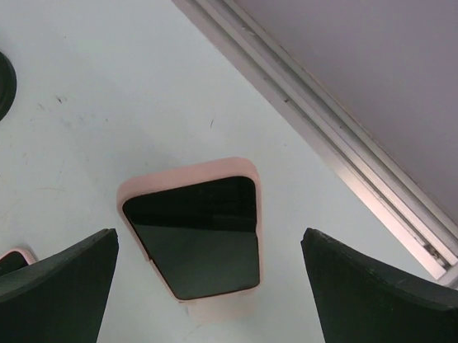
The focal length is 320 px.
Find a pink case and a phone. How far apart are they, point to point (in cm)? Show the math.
Pink case: pixel (225, 168), depth ≈ 15.4 cm
Phone: pixel (18, 259), depth ≈ 32.5 cm
Difference across the image ≈ 21.6 cm
Depth difference = 32.5 - 15.4 = 17.1 cm
Straight-line distance = √(difference across the image² + depth difference²) = √(21.6² + 17.1²) = 27.5 cm
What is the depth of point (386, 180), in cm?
34.8
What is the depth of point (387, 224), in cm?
32.3
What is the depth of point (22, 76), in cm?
36.6
